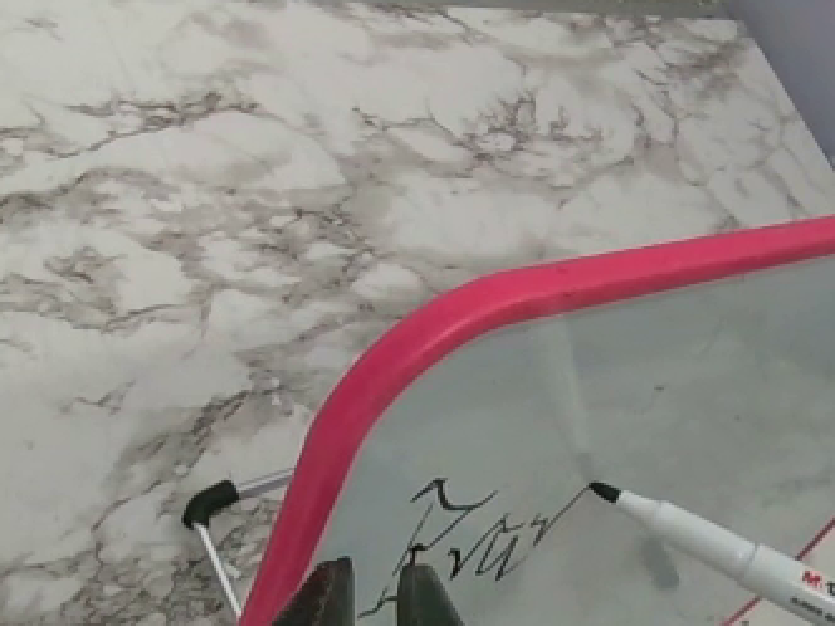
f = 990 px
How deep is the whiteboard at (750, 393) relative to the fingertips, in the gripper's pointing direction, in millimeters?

75 millimeters more.

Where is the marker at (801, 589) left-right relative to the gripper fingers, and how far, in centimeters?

About 8.3 centimeters to the right, I think.

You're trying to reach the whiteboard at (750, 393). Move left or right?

It's right for the whiteboard at (750, 393).

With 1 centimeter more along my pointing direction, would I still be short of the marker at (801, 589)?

yes

